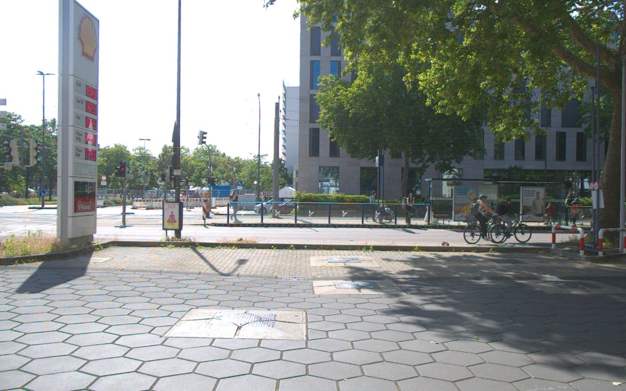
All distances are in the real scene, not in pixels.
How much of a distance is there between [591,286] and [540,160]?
60140 millimetres

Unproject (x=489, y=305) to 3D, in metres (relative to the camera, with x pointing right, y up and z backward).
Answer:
(2.61, -1.55, -7.90)

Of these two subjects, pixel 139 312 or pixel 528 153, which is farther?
pixel 528 153

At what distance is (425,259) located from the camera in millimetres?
12953

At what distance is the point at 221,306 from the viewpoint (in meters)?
7.73

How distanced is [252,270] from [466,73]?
7.98m

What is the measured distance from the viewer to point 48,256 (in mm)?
11378

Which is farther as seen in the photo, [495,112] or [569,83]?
[569,83]

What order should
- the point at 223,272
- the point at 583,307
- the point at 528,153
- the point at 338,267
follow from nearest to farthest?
the point at 583,307, the point at 223,272, the point at 338,267, the point at 528,153

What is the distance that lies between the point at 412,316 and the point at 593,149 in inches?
361

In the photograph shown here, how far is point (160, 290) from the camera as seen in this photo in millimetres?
8570

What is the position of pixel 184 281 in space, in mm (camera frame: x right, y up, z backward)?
(-2264, -1445, -9449)

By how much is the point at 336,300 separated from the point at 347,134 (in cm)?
4505

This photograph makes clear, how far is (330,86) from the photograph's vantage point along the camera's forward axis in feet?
176

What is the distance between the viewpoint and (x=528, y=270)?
11.5 meters

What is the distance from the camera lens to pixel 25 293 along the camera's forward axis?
8.12 metres

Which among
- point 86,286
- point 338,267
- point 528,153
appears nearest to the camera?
point 86,286

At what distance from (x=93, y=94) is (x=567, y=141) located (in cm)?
6256

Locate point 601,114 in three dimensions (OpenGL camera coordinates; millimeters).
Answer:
(7410, 1973, -13635)

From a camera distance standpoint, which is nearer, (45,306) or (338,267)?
(45,306)

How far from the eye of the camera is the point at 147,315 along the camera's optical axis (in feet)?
22.3

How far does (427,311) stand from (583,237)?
754cm

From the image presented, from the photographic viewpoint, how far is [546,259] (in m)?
13.1
